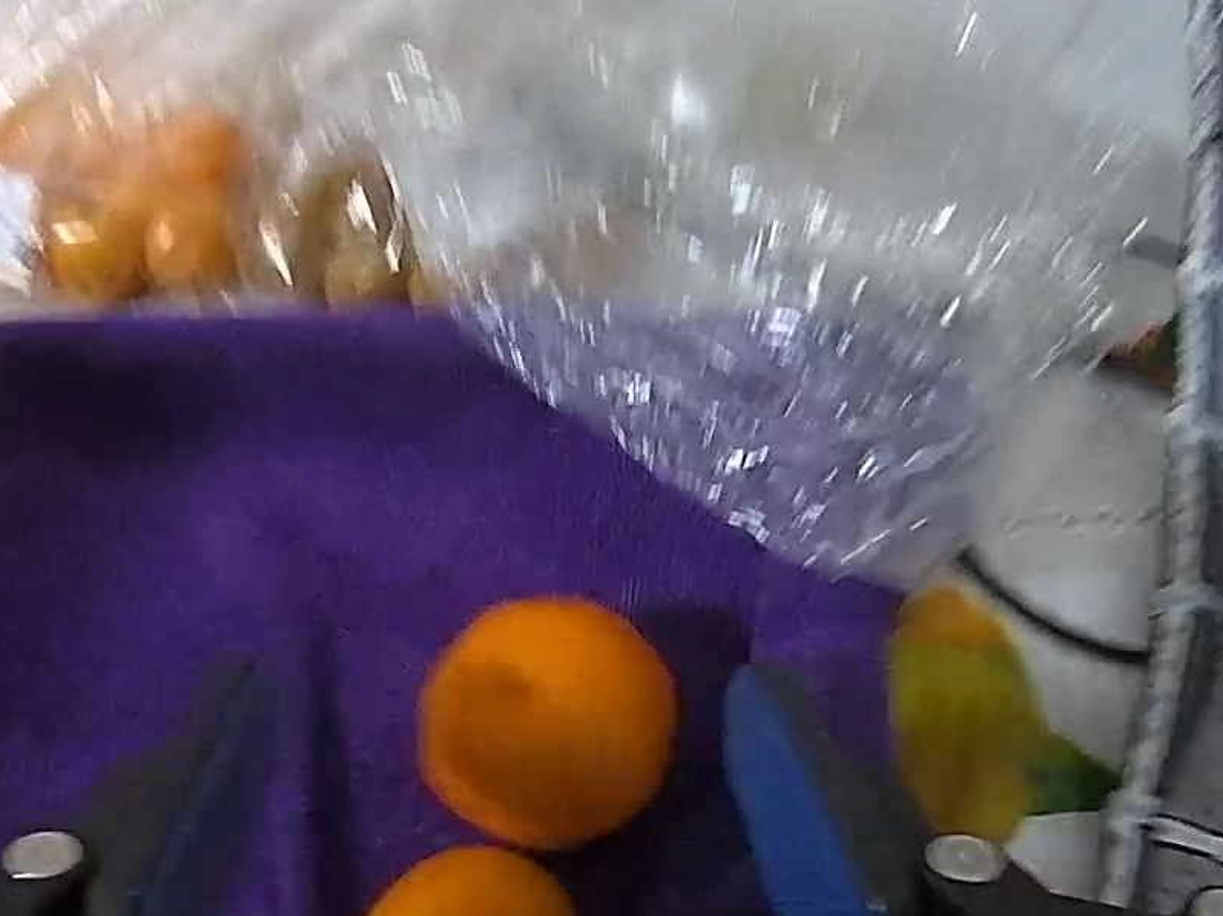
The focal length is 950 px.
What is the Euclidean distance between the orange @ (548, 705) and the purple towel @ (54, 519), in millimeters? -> 147mm
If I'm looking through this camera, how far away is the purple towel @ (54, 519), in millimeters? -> 222mm
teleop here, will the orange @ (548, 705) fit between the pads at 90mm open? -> yes
